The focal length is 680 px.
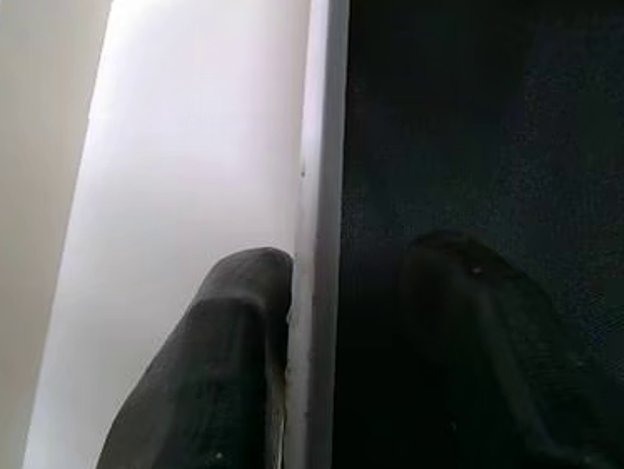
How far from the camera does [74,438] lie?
11.1 centimetres

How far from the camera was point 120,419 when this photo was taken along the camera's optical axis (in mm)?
70

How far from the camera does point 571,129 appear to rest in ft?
0.346

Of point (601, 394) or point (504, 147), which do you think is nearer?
point (601, 394)

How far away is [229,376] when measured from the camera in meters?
0.066

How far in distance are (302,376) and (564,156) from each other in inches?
2.33

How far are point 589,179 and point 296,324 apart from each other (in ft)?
0.186

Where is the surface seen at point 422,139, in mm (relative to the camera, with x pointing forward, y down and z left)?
(104, -15, -17)

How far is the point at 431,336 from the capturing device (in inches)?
3.66

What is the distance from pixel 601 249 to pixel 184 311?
56 millimetres

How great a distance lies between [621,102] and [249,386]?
3.08 inches

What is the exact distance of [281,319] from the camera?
0.261 feet

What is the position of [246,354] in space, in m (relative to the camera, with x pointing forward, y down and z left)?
(0.069, 0.012, 0.007)

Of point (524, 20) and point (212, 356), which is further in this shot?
point (524, 20)

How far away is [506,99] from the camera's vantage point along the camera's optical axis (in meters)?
0.108

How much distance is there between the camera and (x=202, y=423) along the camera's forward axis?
0.062m

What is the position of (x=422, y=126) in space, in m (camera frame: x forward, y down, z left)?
(0.105, -0.017, -0.017)

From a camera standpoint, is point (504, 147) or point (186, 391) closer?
point (186, 391)

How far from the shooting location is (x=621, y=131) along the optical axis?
105 millimetres

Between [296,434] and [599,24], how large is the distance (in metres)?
0.089
